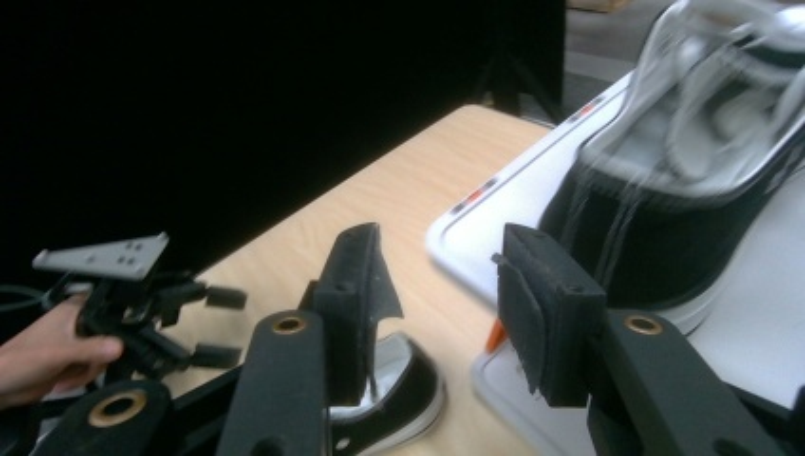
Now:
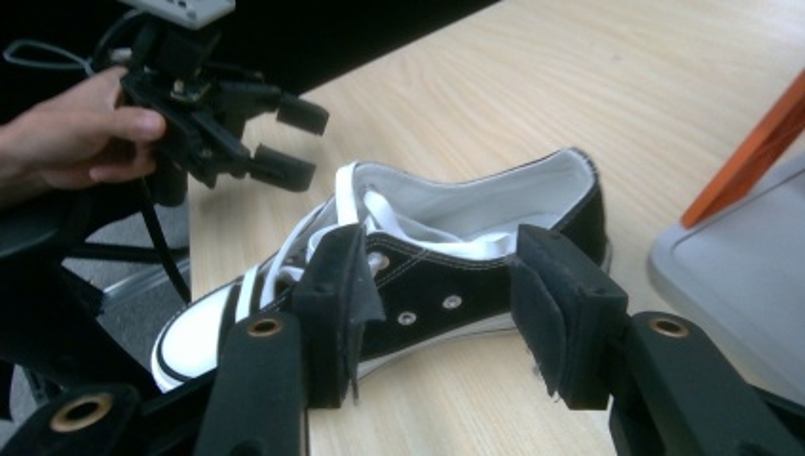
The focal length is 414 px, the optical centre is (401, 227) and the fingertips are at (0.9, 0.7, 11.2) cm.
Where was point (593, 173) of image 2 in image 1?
[409, 350]
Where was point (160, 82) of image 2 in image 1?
[114, 311]
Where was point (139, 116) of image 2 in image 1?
[101, 345]
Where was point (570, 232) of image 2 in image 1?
[407, 388]
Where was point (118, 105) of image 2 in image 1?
[79, 335]
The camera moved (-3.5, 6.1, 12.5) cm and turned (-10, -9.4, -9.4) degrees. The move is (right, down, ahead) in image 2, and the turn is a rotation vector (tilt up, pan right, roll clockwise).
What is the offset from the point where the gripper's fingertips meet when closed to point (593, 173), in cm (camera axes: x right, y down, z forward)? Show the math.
Match in image 1: (409, 350)
Lens distortion: small
Without the rotation = (409, 350) rotated by (10, 9.4, 9.4) degrees = (462, 281)
Disparity in x = 462 - 593 = -131 px
Pixels from centre = 462 - 401 = 61 px
Depth = (focal length × move right - pixels from centre × move ahead) / disparity = (414 × (-3.5) - 61 × 12.5) / (-131) = (-1449 - 762.5) / (-131) = -2211.5 / (-131) = 16.9 cm
Right of the camera = (x - centre x) × depth / focal length = (593 - 401) × 16.9 / 414 = 7.8 cm
Down from the camera = (y - centre y) × depth / focal length = (173 - 227) × 16.9 / 414 = -2.2 cm
From the fingertips = (right, down, depth) - fingertips = (7.8, -2.2, 16.9) - (0.9, 0.7, 11.2) = (6.9, -2.9, 5.7) cm
Is that point where the fingertips would close? no
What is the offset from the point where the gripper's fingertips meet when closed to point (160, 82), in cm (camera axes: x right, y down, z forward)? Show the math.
Match in image 1: (114, 311)
Lens distortion: small
Without the rotation = (114, 311) rotated by (10, 9.4, 9.4) degrees = (204, 196)
Disparity in y = 196 - 82 = 114 px
Pixels from centre = 196 - 227 = -31 px
Depth = (focal length × move down - pixels from centre × move ahead) / disparity = (414 × 6.1 - (-31) × 12.5) / 114 = (2525.4 - (-387.5)) / 114 = 2912.9 / 114 = 25.6 cm
Right of the camera ≈ -15.1 cm
Down from the camera ≈ -9.1 cm
From the fingertips = (right, down, depth) - fingertips = (-15.1, -9.1, 25.6) - (0.9, 0.7, 11.2) = (-16.0, -9.8, 14.4) cm
Is that point where the fingertips would close? no
